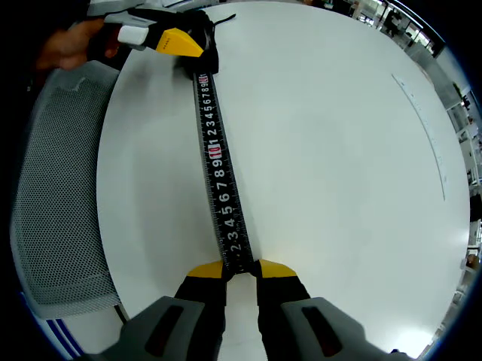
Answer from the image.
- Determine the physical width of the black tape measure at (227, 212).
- 0.9 in
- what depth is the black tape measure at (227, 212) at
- I'd say 4.6 in.
